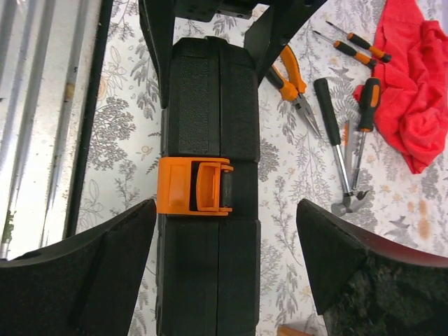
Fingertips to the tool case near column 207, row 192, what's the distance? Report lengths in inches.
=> about 1.2 in
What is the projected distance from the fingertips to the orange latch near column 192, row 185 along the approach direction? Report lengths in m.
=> about 0.025 m
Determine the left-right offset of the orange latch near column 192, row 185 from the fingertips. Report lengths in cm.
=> left 2.2 cm
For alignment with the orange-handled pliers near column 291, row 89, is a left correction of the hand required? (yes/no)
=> no
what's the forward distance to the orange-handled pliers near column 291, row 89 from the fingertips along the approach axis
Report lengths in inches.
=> about 10.0 in
